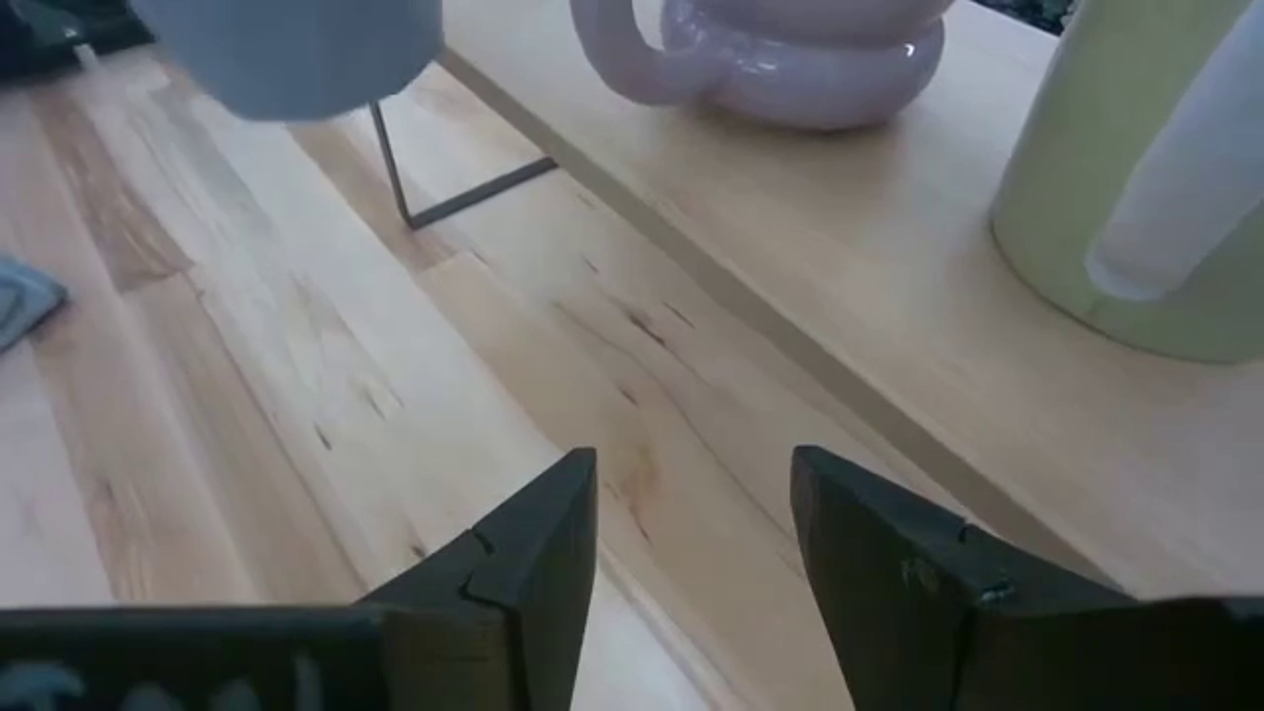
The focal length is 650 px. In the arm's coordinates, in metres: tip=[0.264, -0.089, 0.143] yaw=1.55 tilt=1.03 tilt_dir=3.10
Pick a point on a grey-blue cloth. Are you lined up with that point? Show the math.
Grey-blue cloth: at (32, 295)
Going straight down, the gripper lands at: (639, 682)
Offset right in the picture ≈ -0.317 m
Offset up in the picture ≈ 0.175 m
Picture right, in the arm's axes = (cos(yaw), sin(yaw)) = (cos(1.55), sin(1.55)) = (0.021, 1.000)
Picture up, in the arm's axes = (-sin(yaw), cos(yaw)) = (-1.000, 0.021)
Move = offset right · picture right + offset up · picture up = -0.317 · (0.021, 1.000) + 0.175 · (-1.000, 0.021) = (-0.182, -0.313) m
Goal = tip + move = (0.264, -0.089) + (-0.182, -0.313) = (0.082, -0.402) m
Length of the move = √((-0.182)² + (-0.313)²) = 0.362 m
Lined up (within 0.02 m)? 0.362 ≥ 0.02, so no
